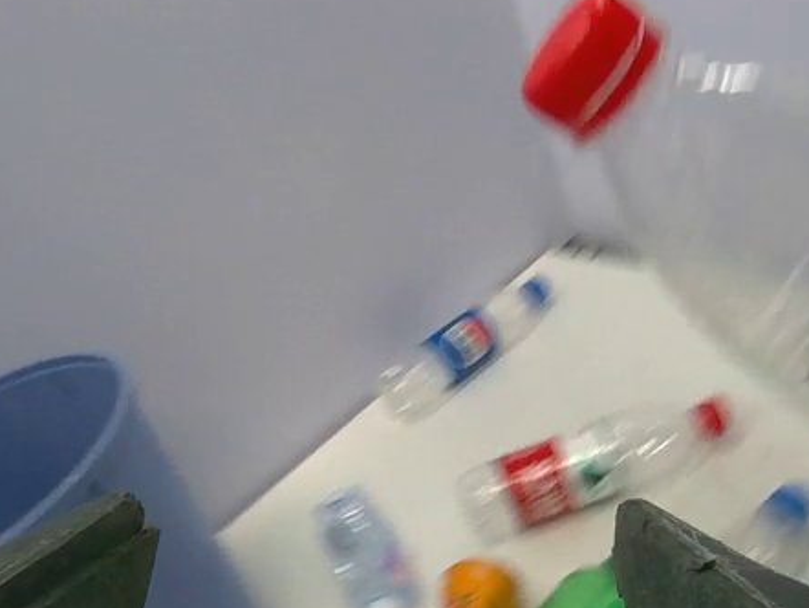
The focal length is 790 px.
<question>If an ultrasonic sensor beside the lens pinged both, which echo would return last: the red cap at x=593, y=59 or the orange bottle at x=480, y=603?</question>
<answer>the orange bottle</answer>
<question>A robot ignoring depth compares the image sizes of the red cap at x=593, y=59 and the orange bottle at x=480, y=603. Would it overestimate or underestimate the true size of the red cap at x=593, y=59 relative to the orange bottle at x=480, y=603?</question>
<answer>overestimate</answer>
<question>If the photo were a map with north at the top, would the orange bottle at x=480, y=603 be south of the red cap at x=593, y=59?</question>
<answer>yes</answer>
